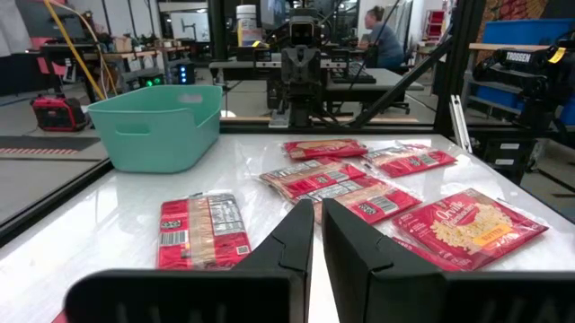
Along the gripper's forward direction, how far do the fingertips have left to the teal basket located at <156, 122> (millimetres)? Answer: The teal basket located at <156, 122> is 360 millimetres ahead.
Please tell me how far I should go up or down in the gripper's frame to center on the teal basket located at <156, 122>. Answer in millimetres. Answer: The TCP, moving up or down in the gripper's own frame to center on the teal basket located at <156, 122>, needs to go 39 millimetres down.
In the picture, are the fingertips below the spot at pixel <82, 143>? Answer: Yes.
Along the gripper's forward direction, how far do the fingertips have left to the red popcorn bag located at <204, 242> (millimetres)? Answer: The red popcorn bag located at <204, 242> is 188 millimetres ahead.
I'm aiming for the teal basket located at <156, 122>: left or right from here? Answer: I'm going with left.
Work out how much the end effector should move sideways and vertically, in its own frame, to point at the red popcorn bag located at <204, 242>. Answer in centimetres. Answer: To line the gripper up with the red popcorn bag located at <204, 242> in its own frame, it should move 11.0 centimetres left and 14.4 centimetres down.
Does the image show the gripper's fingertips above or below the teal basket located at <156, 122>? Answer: The gripper's fingertips appear below the teal basket located at <156, 122> in the image.
